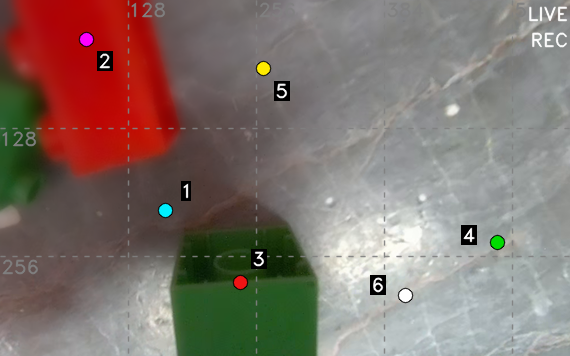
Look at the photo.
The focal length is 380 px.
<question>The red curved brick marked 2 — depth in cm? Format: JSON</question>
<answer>{"result_cm": 6.2}</answer>
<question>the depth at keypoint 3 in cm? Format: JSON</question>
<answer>{"result_cm": 8.1}</answer>
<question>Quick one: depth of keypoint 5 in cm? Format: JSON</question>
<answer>{"result_cm": 10.2}</answer>
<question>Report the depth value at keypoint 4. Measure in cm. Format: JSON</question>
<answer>{"result_cm": 12.5}</answer>
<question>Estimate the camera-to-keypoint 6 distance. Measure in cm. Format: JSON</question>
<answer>{"result_cm": 12.4}</answer>
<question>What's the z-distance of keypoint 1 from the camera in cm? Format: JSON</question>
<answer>{"result_cm": 10.5}</answer>
